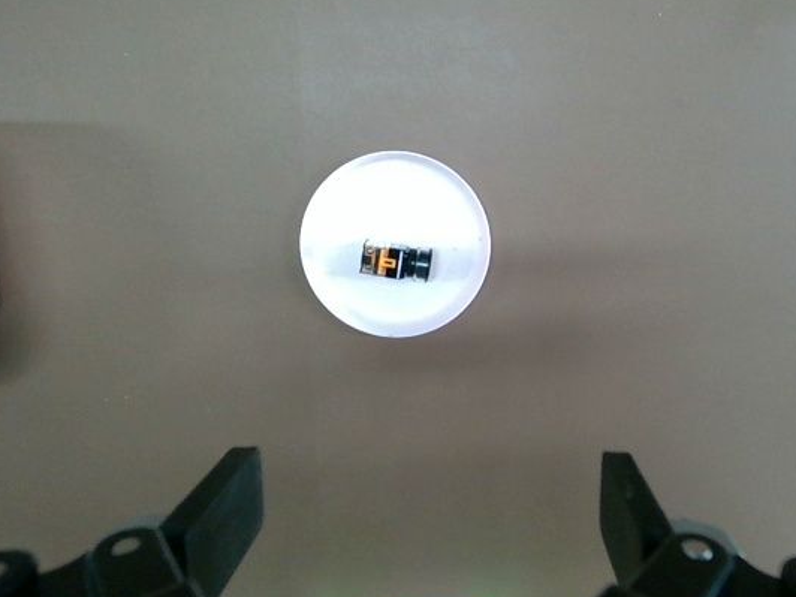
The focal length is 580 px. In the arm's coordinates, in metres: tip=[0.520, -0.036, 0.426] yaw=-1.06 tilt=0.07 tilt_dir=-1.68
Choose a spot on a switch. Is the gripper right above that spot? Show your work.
Switch: at (394, 261)
Where the gripper would land: (435, 249)
Error right in the image ≈ -0.039 m
Error up in the image ≈ -0.007 m
Image right, in the arm's axes = (cos(yaw), sin(yaw)) = (cos(-1.06), sin(-1.06)) = (0.489, -0.872)
Image up, in the arm's axes = (-sin(yaw), cos(yaw)) = (0.872, 0.489)
Move = error right × image right + error up × image up = -0.039 × (0.489, -0.872) + (-0.007) × (0.872, 0.489) = (-0.025, 0.031) m
Target = tip + move = (0.520, -0.036) + (-0.025, 0.031) = (0.495, -0.005) m
Length of the move = √((-0.025)² + 0.031²) = 0.040 m
Lined up (within 0.02 m)? 0.040 ≥ 0.02, so no
